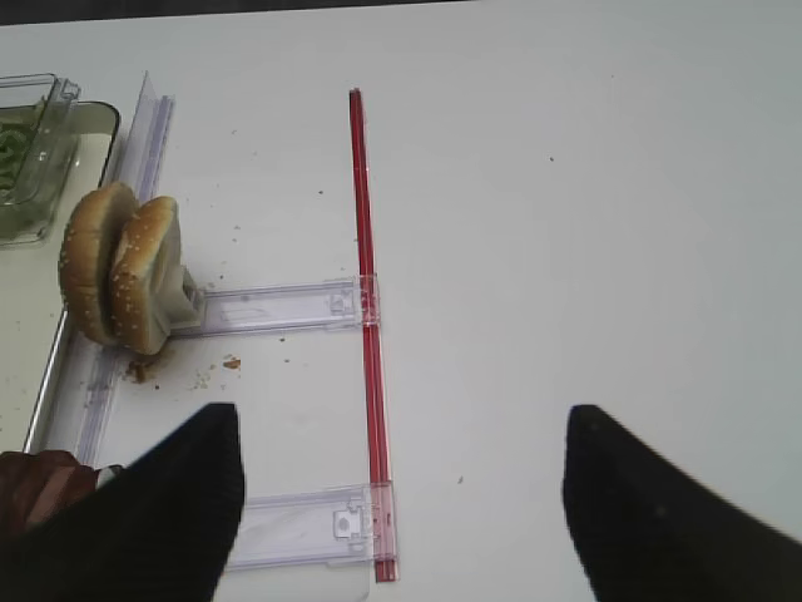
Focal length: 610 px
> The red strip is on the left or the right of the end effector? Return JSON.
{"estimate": "left"}
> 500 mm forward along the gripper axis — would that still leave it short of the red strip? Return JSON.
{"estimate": false}
